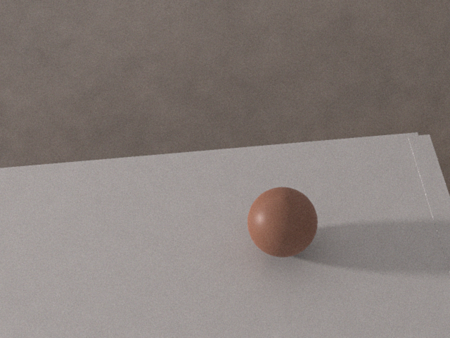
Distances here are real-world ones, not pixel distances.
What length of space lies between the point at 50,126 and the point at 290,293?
0.609 m

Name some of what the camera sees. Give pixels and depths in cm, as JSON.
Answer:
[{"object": "ball", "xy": [282, 222], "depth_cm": 68.3}]

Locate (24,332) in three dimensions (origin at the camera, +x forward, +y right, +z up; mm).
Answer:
(676, -117, -96)

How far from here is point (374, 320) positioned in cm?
67.8

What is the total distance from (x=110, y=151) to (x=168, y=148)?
0.230ft

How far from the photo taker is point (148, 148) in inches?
52.06

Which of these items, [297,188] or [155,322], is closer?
[155,322]

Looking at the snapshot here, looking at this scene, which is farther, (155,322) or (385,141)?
(385,141)

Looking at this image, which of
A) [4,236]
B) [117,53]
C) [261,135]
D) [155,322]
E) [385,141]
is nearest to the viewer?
[155,322]

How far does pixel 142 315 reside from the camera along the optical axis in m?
0.683

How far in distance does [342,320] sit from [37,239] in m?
0.197

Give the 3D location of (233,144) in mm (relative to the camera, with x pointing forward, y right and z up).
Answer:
(1367, 10, 29)

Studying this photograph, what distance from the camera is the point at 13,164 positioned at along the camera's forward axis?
4.148 ft

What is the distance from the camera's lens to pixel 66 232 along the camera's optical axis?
0.730 m

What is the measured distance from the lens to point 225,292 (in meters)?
0.695

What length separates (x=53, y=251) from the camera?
2.359ft

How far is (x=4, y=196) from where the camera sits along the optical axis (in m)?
0.752

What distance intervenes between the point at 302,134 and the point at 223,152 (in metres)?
0.629
